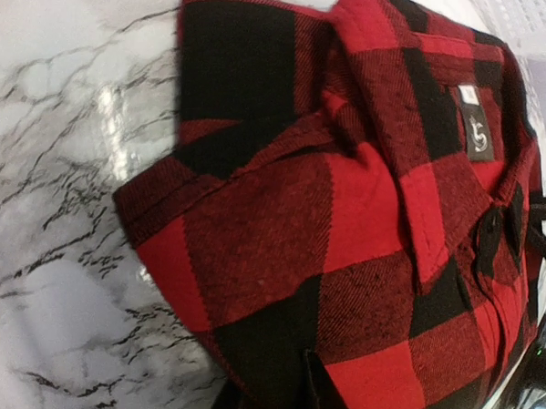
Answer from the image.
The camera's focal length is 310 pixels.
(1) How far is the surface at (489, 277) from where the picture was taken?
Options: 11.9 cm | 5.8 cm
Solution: 11.9 cm
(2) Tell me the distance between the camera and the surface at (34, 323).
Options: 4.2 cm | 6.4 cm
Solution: 6.4 cm
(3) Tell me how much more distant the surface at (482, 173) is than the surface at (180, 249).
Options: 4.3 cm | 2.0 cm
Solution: 4.3 cm
